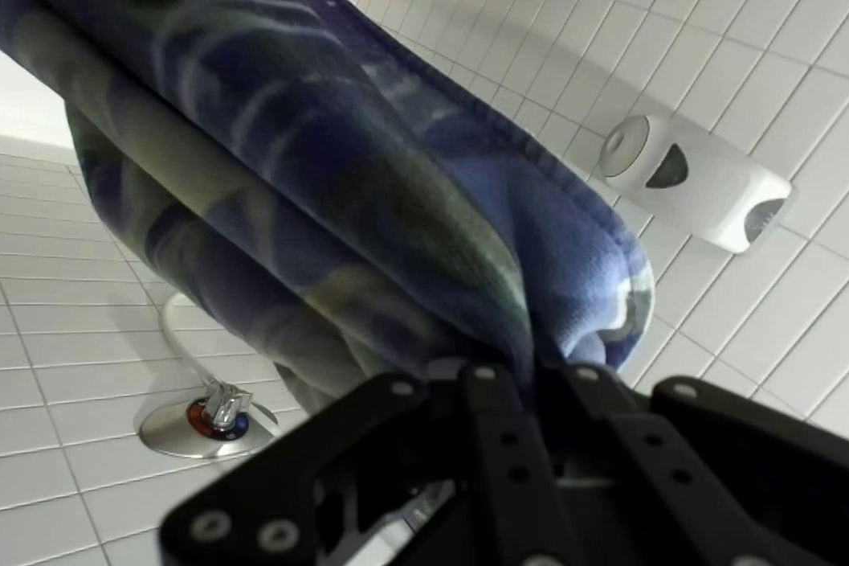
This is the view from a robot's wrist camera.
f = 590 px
Relative to the camera, the soap dispenser near (698, 184) sits at a depth of 908 millimeters.
Width-wise, the soap dispenser near (698, 184) comes in at 142 millimeters.
At full length, the soap dispenser near (698, 184) measures close to 281 millimeters.
The valve near (219, 419) is at a depth of 837 millimeters.
A straight line from the valve near (219, 419) to the soap dispenser near (698, 184) would be 799 millimeters long.
